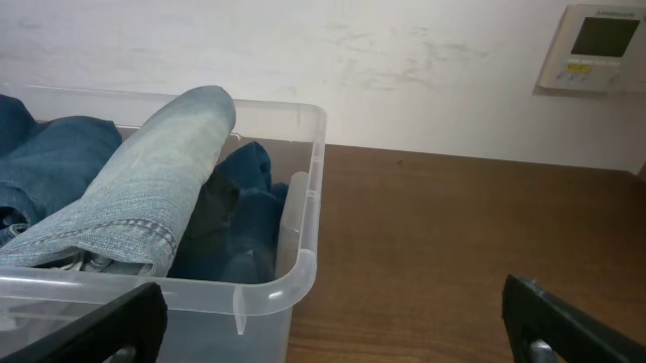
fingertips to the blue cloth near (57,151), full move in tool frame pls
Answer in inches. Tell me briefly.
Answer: Shift 9.7 in left, 1.2 in down and 8.4 in forward.
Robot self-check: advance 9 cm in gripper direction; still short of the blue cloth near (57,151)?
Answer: Yep.
